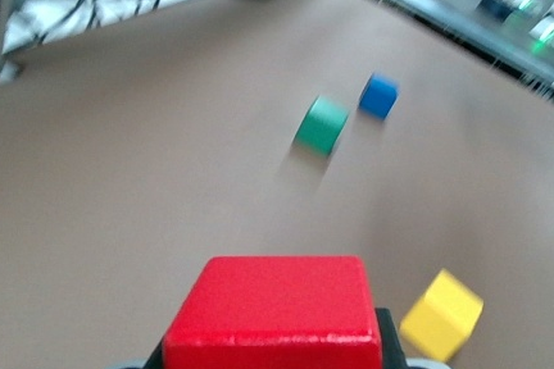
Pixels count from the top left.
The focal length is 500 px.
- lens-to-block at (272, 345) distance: 10.7 cm.
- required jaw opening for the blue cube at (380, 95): 5.3 cm.
